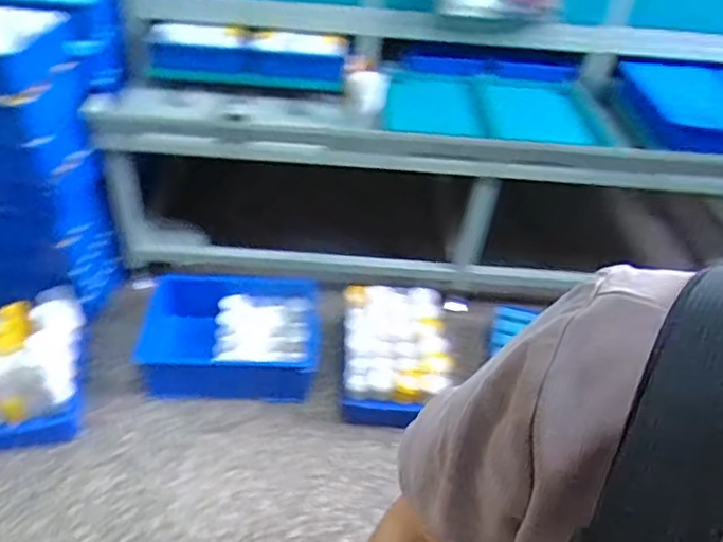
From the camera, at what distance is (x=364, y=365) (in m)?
1.596

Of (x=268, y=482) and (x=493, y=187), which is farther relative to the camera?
(x=493, y=187)

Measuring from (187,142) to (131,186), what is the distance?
0.782ft

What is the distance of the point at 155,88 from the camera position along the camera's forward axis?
5.621ft

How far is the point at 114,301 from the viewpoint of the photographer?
179.9cm

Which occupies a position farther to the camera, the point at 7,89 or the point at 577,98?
the point at 577,98

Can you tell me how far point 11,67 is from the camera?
1278 millimetres

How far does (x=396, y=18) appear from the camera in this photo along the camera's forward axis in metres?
1.771

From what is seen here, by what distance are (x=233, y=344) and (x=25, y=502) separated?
2.026 ft

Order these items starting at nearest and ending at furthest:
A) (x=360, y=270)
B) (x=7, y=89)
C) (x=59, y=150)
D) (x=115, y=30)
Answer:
(x=7, y=89), (x=59, y=150), (x=115, y=30), (x=360, y=270)

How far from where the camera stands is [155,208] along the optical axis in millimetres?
1861

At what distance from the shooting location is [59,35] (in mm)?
1410

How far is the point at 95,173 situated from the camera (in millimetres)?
1581

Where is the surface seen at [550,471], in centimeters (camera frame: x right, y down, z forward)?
(6.7, 7.2, 22.2)

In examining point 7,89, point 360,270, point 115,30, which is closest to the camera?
point 7,89

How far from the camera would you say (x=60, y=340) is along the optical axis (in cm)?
152.3

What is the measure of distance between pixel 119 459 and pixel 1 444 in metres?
0.277

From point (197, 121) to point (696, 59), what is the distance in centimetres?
155.5

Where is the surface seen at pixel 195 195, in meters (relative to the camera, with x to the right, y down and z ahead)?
(-0.508, -0.231, 1.824)

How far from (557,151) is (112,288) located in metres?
1.321

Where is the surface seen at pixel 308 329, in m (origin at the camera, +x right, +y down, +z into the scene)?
(-0.152, 0.167, 1.723)

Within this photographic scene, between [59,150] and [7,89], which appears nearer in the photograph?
[7,89]

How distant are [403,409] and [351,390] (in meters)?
0.142
